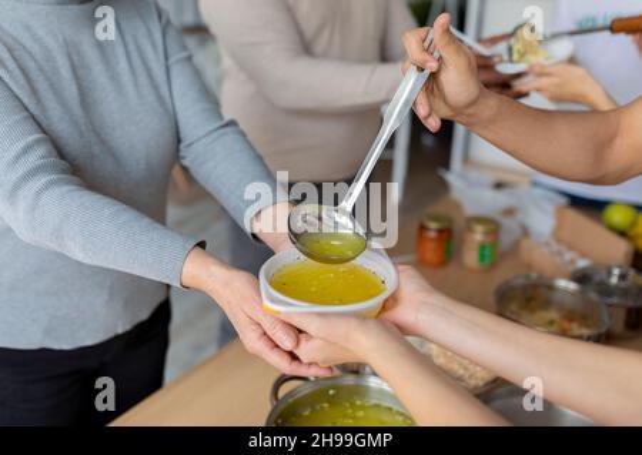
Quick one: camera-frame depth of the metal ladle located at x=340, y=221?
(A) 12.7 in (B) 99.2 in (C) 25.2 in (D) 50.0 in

D

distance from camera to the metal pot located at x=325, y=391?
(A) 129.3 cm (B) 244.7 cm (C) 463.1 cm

A

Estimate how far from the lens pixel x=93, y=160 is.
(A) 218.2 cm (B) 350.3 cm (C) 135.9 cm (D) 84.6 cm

C

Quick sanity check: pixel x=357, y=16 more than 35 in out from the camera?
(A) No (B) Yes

B

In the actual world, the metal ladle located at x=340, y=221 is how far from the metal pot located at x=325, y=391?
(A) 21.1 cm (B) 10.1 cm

A

